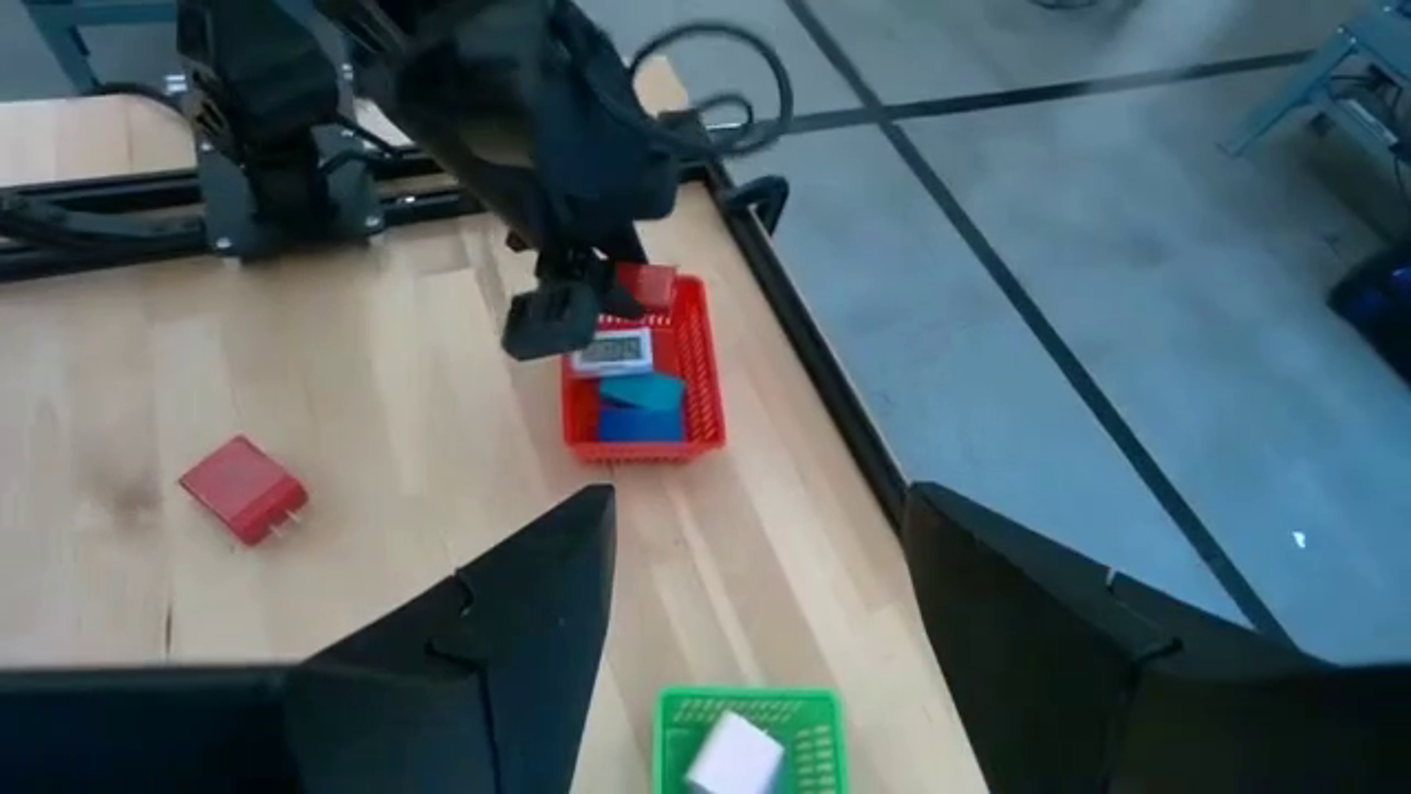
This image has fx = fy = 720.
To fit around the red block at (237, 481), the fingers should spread 0.059 m.
